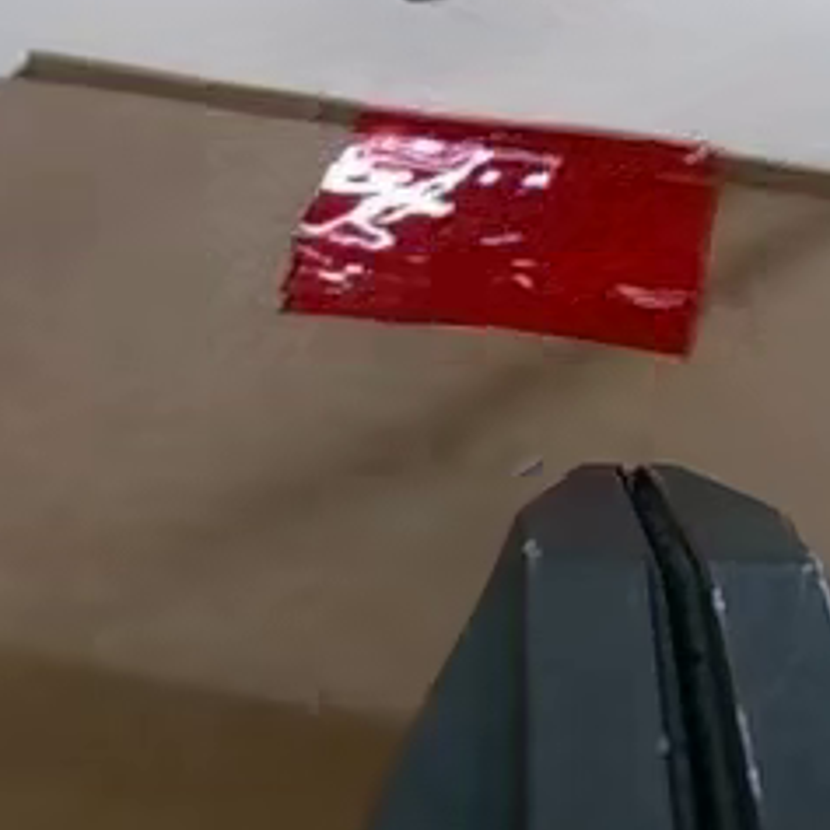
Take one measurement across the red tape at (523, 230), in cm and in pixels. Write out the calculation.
True size ≈ 4.8 cm
Opposite edges: (310, 207), (704, 251)
Size in the image = √((704 − 310)² + (251 − 207)²) = 396 px
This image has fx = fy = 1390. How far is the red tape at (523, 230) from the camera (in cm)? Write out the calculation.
Distance = focal length × true size ÷ size in the image = 1390 × 4.8 ÷ 396 = 16.8 cm
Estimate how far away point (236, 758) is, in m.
0.116
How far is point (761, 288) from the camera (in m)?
0.161
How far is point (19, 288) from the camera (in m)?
0.154
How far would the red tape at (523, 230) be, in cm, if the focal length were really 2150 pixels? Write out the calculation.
Distance = focal length × true size ÷ size in the image = 2150 × 4.8 ÷ 396 = 26.1 cm
